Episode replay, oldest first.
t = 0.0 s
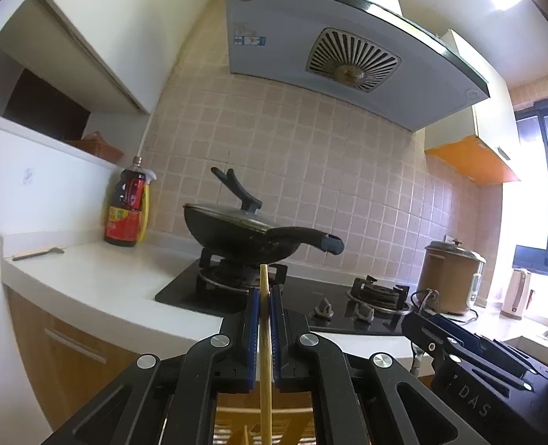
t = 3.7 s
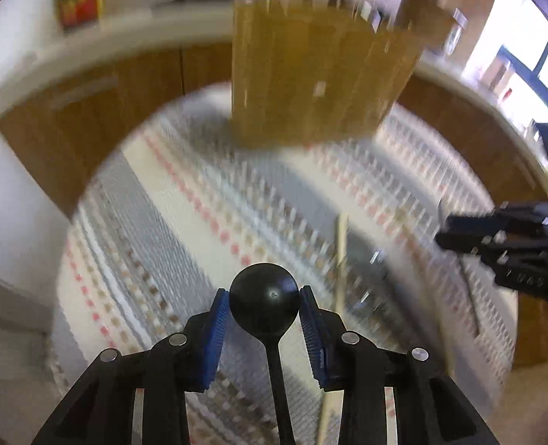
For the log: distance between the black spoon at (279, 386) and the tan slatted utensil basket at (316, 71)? about 21.1 cm
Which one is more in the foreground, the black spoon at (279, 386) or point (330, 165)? the black spoon at (279, 386)
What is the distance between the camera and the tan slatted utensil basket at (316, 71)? about 15.9 cm
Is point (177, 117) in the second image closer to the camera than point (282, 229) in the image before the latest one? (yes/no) yes
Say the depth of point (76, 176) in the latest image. about 38.4 cm
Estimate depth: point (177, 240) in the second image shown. about 17.4 cm
